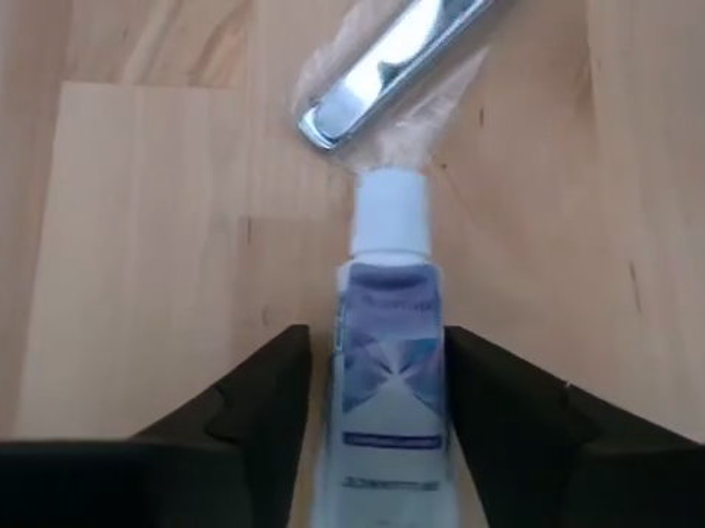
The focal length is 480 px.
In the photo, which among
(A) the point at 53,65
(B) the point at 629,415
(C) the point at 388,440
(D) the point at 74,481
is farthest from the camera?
(A) the point at 53,65

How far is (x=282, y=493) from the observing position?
3.16 inches

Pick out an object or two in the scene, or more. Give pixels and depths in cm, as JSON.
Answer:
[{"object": "silvery packet", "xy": [397, 66], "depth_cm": 11.7}, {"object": "small white toothpaste tube", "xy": [391, 365], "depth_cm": 9.2}]

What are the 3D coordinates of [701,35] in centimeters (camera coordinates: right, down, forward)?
(9.7, -6.4, 13.6)

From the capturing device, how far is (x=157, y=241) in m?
0.111

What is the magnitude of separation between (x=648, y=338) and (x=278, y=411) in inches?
3.75

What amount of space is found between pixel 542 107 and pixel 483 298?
5.4 centimetres

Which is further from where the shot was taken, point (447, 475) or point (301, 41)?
point (301, 41)

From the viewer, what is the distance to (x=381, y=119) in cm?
11.9

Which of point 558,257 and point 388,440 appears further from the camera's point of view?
point 558,257

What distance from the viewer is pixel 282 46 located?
0.402 ft

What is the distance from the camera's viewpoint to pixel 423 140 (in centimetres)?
12.1

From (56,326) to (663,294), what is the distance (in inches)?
5.77

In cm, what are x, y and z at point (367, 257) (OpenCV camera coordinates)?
(0.3, -0.1, 9.7)

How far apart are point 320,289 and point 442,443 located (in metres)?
0.043

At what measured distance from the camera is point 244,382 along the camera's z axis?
7.6 cm

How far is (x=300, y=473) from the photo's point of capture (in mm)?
105

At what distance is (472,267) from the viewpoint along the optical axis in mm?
117
